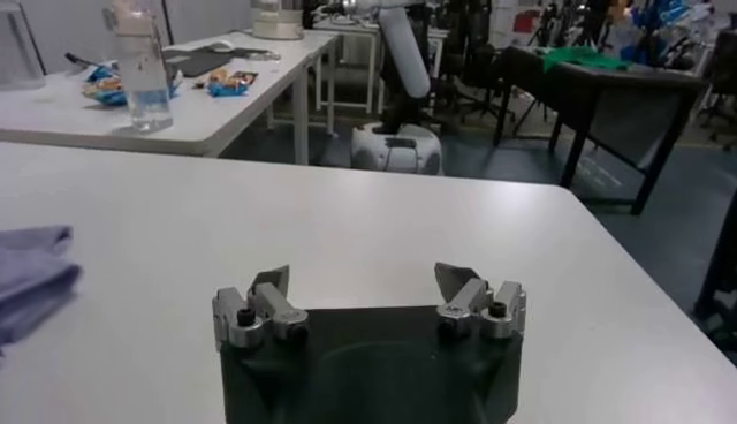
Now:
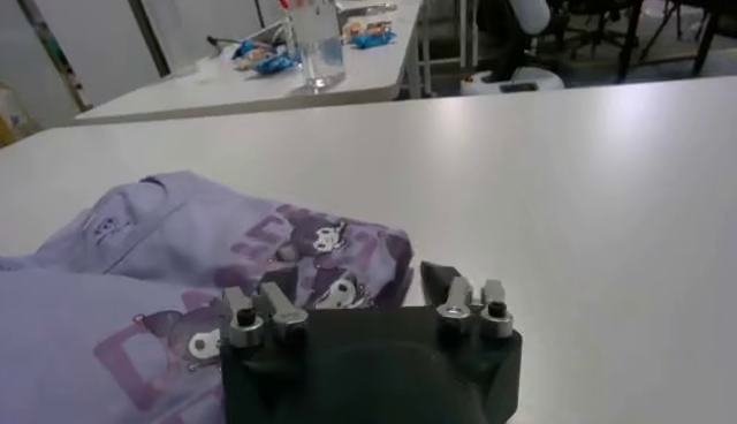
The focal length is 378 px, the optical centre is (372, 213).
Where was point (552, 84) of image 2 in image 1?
[431, 145]
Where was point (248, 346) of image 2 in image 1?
on the gripper
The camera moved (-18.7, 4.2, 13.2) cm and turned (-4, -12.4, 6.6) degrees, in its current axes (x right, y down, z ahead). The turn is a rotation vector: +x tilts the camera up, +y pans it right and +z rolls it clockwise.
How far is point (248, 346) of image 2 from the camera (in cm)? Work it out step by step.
Match in image 1: it moves with the camera, so can't triangulate
Estimated depth ≈ 14.5 cm
